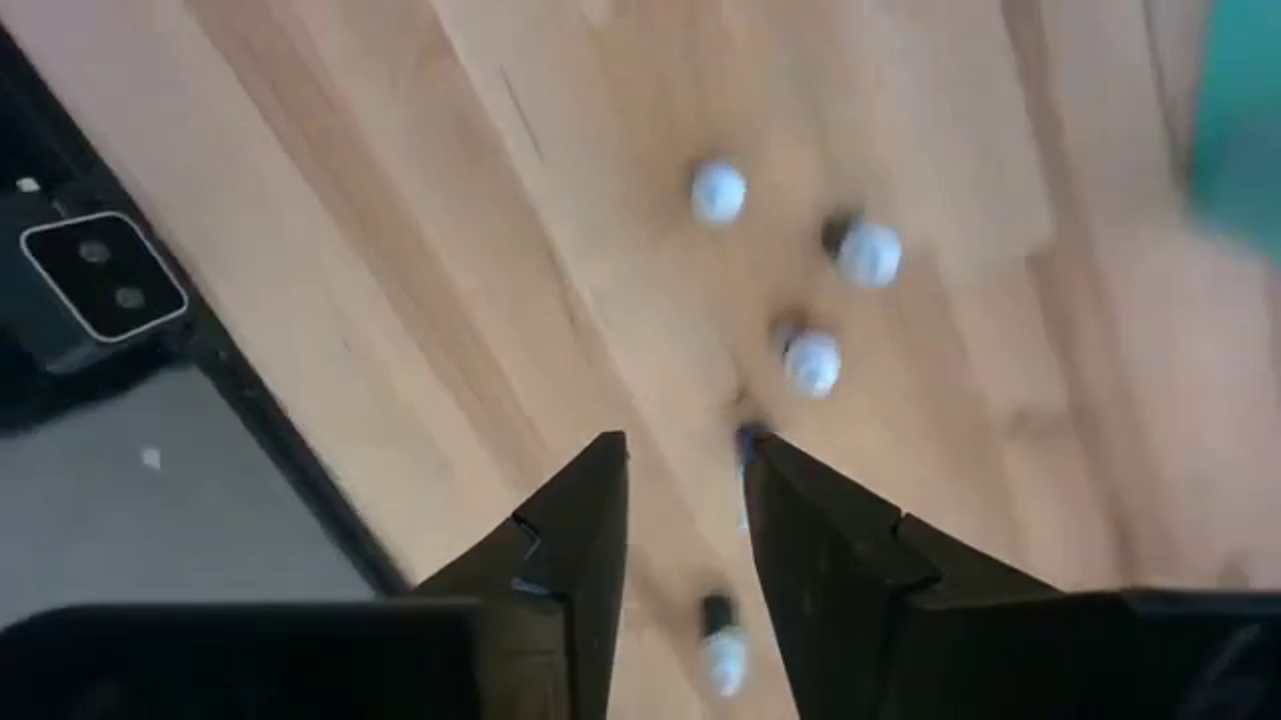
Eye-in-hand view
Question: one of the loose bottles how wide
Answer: Around 20 millimetres, I'd say.

